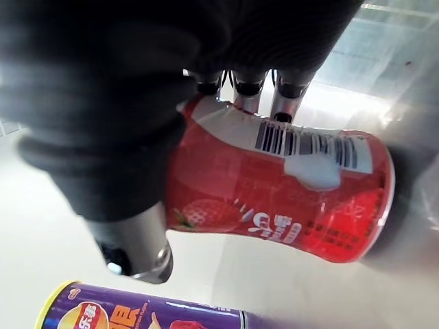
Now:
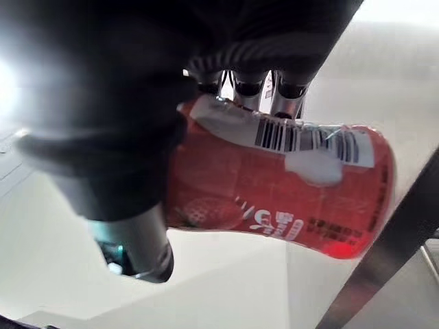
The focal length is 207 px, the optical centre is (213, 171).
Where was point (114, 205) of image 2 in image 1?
on the gripper
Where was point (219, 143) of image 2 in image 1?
moved
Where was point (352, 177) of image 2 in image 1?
moved
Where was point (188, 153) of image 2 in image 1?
moved
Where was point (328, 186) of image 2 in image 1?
moved
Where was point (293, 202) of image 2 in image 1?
moved
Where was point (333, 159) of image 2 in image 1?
moved
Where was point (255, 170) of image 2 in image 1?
moved
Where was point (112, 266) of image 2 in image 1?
on the gripper
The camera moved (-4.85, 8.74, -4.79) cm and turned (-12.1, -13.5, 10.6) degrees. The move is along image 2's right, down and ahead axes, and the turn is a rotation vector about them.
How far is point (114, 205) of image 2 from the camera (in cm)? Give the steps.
In image 1: it moves with the camera, so can't triangulate
Estimated depth ≈ 6.3 cm
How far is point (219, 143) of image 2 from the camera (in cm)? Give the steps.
In image 1: it moved, so can't triangulate
Estimated depth ≈ 8.4 cm
